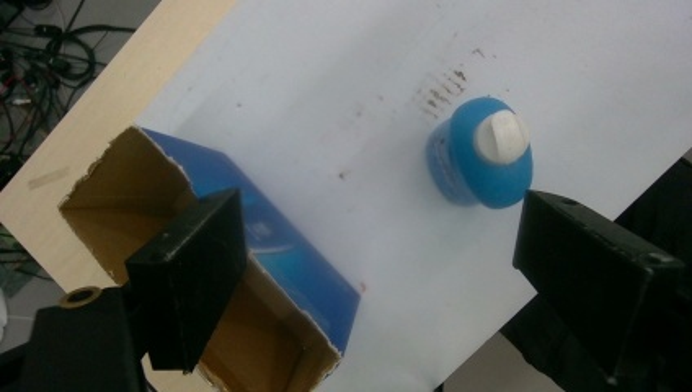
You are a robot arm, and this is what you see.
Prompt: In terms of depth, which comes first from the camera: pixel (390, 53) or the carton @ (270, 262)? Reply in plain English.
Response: Between pixel (390, 53) and the carton @ (270, 262), the one more in the foreground is the carton @ (270, 262).

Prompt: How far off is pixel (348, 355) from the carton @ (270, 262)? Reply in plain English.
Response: Measured in 3D, the distance from the carton @ (270, 262) to pixel (348, 355) is 210 mm.

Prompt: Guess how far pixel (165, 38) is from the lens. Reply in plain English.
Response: Pixel (165, 38) has a depth from the camera of 458 mm.

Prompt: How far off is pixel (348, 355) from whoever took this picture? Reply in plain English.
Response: Seen from the camera, pixel (348, 355) lies at a depth of 431 mm.

